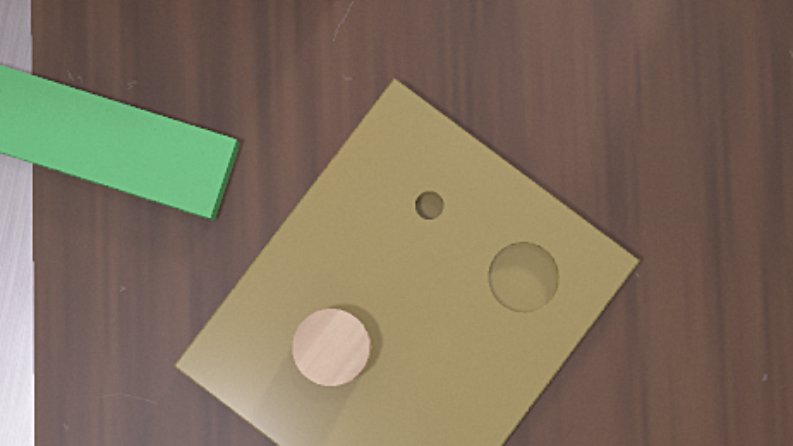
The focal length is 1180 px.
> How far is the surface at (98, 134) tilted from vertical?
approx. 90 degrees
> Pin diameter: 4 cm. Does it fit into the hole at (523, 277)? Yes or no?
no
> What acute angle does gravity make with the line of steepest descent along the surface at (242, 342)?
approx. 90 degrees
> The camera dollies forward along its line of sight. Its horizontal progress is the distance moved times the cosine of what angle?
approx. 83 degrees
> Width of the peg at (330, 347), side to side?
approx. 2 cm
